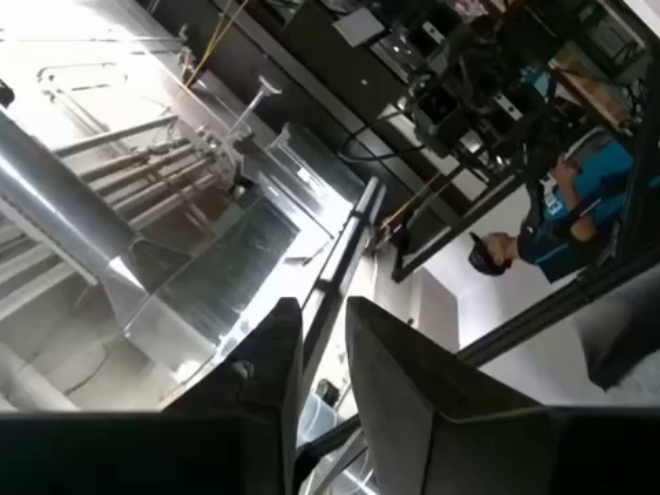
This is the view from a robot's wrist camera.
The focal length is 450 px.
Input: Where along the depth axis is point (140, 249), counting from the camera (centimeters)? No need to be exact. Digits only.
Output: 268
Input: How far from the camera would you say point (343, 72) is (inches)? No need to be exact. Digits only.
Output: 196
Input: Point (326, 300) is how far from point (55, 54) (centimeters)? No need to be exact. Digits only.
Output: 310
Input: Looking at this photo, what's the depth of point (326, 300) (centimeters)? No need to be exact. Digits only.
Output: 348
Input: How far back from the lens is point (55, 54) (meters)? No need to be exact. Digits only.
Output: 3.60
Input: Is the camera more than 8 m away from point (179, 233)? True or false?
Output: False
